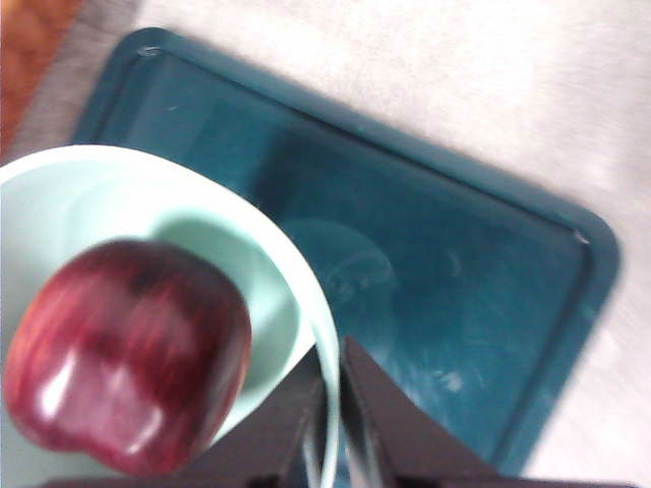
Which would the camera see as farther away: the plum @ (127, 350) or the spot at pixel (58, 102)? The spot at pixel (58, 102) is further away.
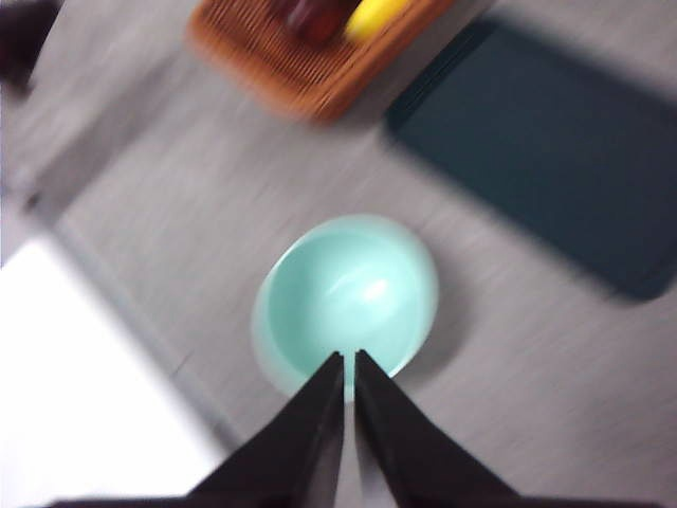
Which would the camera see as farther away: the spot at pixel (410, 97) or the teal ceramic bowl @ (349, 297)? The spot at pixel (410, 97) is further away.
